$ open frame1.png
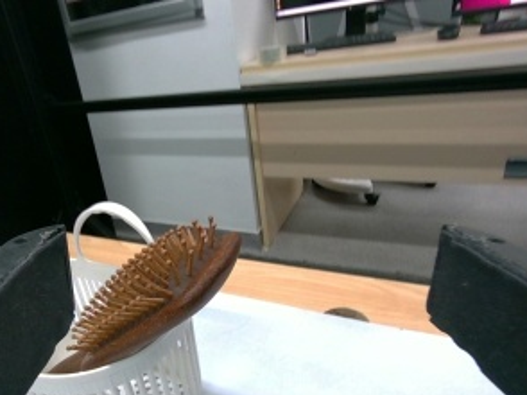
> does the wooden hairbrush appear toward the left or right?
left
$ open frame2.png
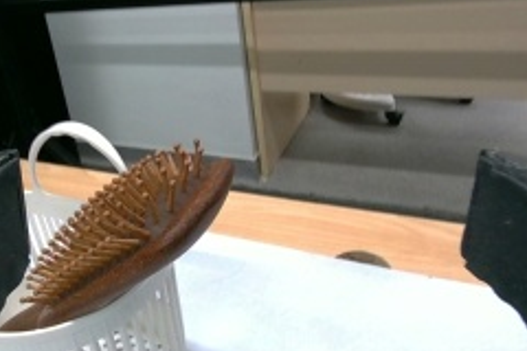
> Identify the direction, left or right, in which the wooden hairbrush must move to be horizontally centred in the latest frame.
right
